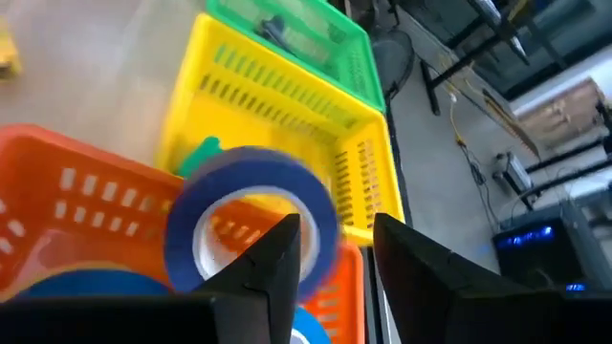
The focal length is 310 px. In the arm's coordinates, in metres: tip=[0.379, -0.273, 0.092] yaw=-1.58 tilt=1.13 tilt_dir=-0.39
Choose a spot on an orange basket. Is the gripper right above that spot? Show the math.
Orange basket: pixel (86, 200)
Spot straight below the gripper: (228, 284)
Error right in the image ≈ -0.075 m
Error up in the image ≈ 0.013 m
Image right, in the arm's axes = (cos(yaw), sin(yaw)) = (cos(-1.58), sin(-1.58)) = (-0.009, -1.000)
Image up, in the arm's axes = (-sin(yaw), cos(yaw)) = (1.000, -0.009)
Move = error right × image right + error up × image up = -0.075 × (-0.009, -1.000) + 0.013 × (1.000, -0.009) = (0.014, 0.075) m
New position = tip + move = (0.379, -0.273) + (0.014, 0.075) = (0.393, -0.198) m
Distance to move = √(0.014² + 0.075²) = 0.076 m
Lined up (within 0.02 m)? 0.076 ≥ 0.02, so no
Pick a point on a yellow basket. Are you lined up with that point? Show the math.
Yellow basket: pixel (250, 100)
Spot straight below the gripper: (228, 284)
Error right in the image ≈ -0.012 m, after correcting for the viewing angle (in raw pixels, the point is right of the landing spot)
Error up in the image ≈ 0.125 m
Image right, in the arm's axes = (cos(yaw), sin(yaw)) = (cos(-1.58), sin(-1.58)) = (-0.009, -1.000)
Image up, in the arm's axes = (-sin(yaw), cos(yaw)) = (1.000, -0.009)
Move = error right × image right + error up × image up = -0.012 × (-0.009, -1.000) + 0.125 × (1.000, -0.009) = (0.125, 0.011) m
New position = tip + move = (0.379, -0.273) + (0.125, 0.011) = (0.504, -0.262) m
Distance to move = √(0.125² + 0.011²) = 0.125 m
Lined up (within 0.02 m)? 0.125 ≥ 0.02, so no
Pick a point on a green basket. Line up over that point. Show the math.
Green basket: pixel (323, 42)
Spot straight below the gripper: (228, 284)
Error right in the image ≈ 0.047 m
Error up in the image ≈ 0.242 m
Image right, in the arm's axes = (cos(yaw), sin(yaw)) = (cos(-1.58), sin(-1.58)) = (-0.009, -1.000)
Image up, in the arm's axes = (-sin(yaw), cos(yaw)) = (1.000, -0.009)
Move = error right × image right + error up × image up = 0.047 × (-0.009, -1.000) + 0.242 × (1.000, -0.009) = (0.242, -0.049) m
New position = tip + move = (0.379, -0.273) + (0.242, -0.049) = (0.621, -0.322) m
Distance to move = √(0.242² + (-0.049)²) = 0.247 m
Already lined up (within 0.02 m)? 0.247 ≥ 0.02, so no
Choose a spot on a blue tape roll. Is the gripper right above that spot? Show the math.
Blue tape roll: pixel (81, 282)
Spot straight below the gripper: (228, 284)
Error right in the image ≈ -0.066 m
Error up in the image ≈ -0.021 m
Image right, in the arm's axes = (cos(yaw), sin(yaw)) = (cos(-1.58), sin(-1.58)) = (-0.009, -1.000)
Image up, in the arm's axes = (-sin(yaw), cos(yaw)) = (1.000, -0.009)
Move = error right × image right + error up × image up = -0.066 × (-0.009, -1.000) + (-0.021) × (1.000, -0.009) = (-0.020, 0.066) m
New position = tip + move = (0.379, -0.273) + (-0.020, 0.066) = (0.359, -0.207) m
Distance to move = √((-0.020)² + 0.066²) = 0.069 m
Lined up (within 0.02 m)? 0.069 ≥ 0.02, so no
